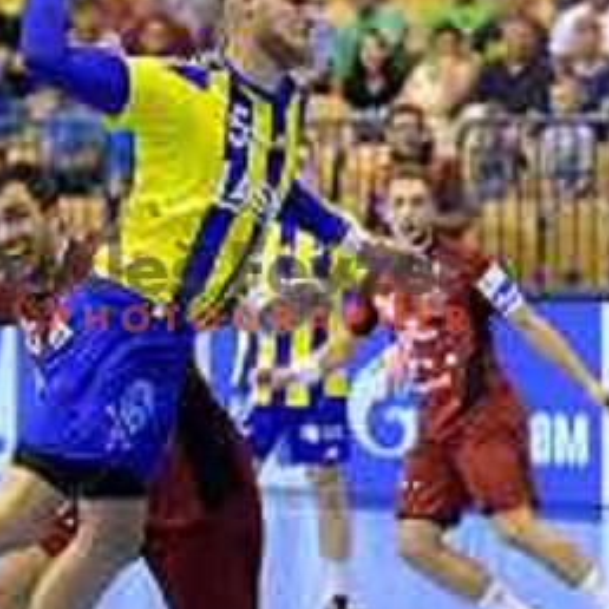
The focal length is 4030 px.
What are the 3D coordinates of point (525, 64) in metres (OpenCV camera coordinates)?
(1.10, -1.19, 20.03)

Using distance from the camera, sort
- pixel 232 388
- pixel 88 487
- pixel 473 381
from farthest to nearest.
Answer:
pixel 232 388 → pixel 473 381 → pixel 88 487

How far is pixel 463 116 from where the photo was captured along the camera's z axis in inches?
788

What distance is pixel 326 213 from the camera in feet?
33.8

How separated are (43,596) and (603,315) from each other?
9.86 m

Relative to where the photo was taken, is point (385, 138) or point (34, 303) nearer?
point (34, 303)

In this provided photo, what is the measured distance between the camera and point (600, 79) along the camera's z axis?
19.7 m

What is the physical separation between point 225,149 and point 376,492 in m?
10.0

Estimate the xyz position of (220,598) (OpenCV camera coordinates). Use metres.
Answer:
(-0.21, 0.73, 9.96)

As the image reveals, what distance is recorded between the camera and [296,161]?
10.2 metres

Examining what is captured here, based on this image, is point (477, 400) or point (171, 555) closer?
point (171, 555)

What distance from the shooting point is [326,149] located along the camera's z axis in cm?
2033

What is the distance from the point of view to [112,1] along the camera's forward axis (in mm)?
22689

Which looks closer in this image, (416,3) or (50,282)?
(50,282)

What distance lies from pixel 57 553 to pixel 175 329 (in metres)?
0.74

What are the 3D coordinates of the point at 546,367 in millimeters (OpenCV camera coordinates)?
(1163, 301, 19415)

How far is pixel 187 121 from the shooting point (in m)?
9.86

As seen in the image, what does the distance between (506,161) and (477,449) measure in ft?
20.7

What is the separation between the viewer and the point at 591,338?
761 inches

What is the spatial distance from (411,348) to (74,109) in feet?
26.6

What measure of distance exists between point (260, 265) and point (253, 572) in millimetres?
6177

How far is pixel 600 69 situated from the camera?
19.8 m

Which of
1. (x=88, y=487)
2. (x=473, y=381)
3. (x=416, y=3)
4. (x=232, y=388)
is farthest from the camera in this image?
(x=416, y=3)
